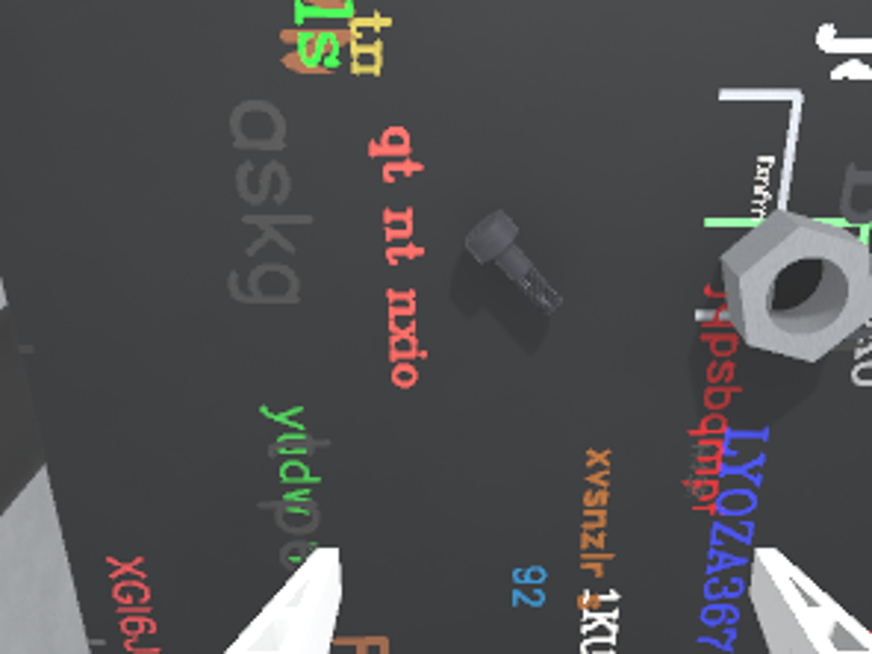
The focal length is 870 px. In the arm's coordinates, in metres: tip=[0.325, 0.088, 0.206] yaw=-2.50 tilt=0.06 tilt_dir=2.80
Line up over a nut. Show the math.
Nut: at (820, 310)
Spot straight below the gripper: (515, 336)
Offset right in the picture: about 0.095 m
Offset up in the picture: about 0.012 m
Picture right, in the arm's axes = (cos(yaw), sin(yaw)) = (cos(-2.50), sin(-2.50)) = (-0.801, -0.598)
Picture up, in the arm's axes = (-sin(yaw), cos(yaw)) = (0.598, -0.801)
Move = offset right * picture right + offset up * picture up = 0.095 * (-0.801, -0.598) + 0.012 * (0.598, -0.801) = (-0.069, -0.066) m
Target = tip + move = (0.325, 0.088) + (-0.069, -0.066) = (0.256, 0.022) m
Distance to move = sqrt((-0.069)^2 + (-0.066)^2) = 0.095 m
Already lined up (within 0.02 m)? 0.095 >= 0.02, so no
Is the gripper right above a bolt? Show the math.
Bolt: at (511, 260)
Spot straight below the gripper: (515, 336)
Offset right in the picture: about -0.002 m
Offset up in the picture: about 0.029 m
Picture right, in the arm's axes = (cos(yaw), sin(yaw)) = (cos(-2.50), sin(-2.50)) = (-0.801, -0.598)
Picture up, in the arm's axes = (-sin(yaw), cos(yaw)) = (0.598, -0.801)
Move = offset right * picture right + offset up * picture up = -0.002 * (-0.801, -0.598) + 0.029 * (0.598, -0.801) = (0.019, -0.022) m
Target = tip + move = (0.325, 0.088) + (0.019, -0.022) = (0.344, 0.066) m
Distance to move = sqrt(0.019^2 + (-0.022)^2) = 0.029 m
Lined up (within 0.02 m)? 0.029 >= 0.02, so no
